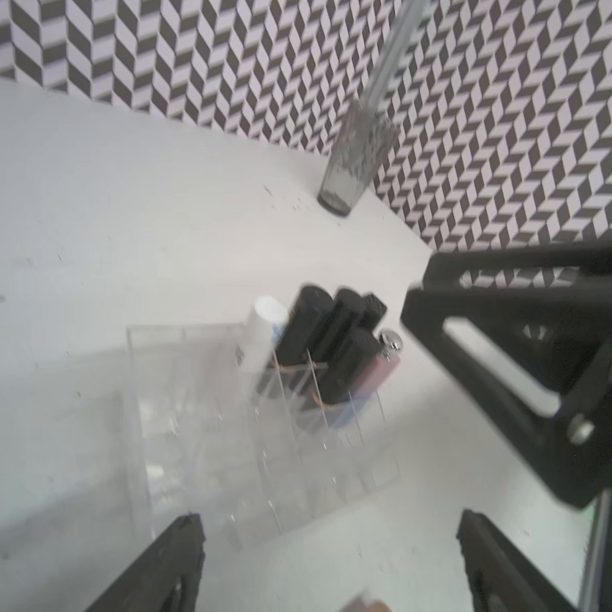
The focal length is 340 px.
Question: Is 30 cm more than the distance from the fingertips to the organizer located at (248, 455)?
Answer: yes

